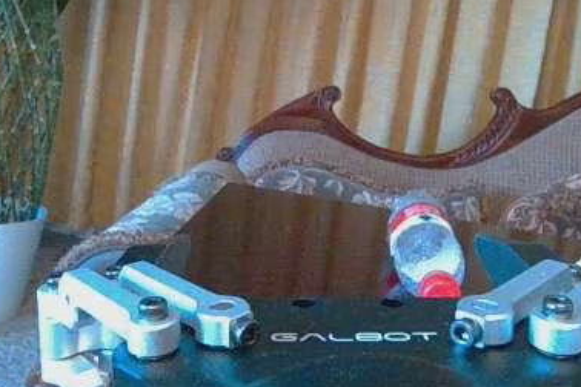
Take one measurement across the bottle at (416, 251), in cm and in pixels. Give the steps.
Physical size ≈ 6.3 cm
Edges: (392, 260), (456, 238)
Apparent size = √((456 - 392)² + (260 - 238)²) = 68 px
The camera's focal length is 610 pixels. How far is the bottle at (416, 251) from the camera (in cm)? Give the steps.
Distance from the camera = focal length · physical size / apparent size = 610 · 6.3 / 68 = 56.5 cm
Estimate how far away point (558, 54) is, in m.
2.496
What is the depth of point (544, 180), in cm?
189.0
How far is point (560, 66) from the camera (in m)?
2.500
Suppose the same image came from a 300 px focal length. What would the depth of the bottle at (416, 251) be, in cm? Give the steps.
Distance from the camera = focal length · physical size / apparent size = 300 · 6.3 / 68 = 27.8 cm
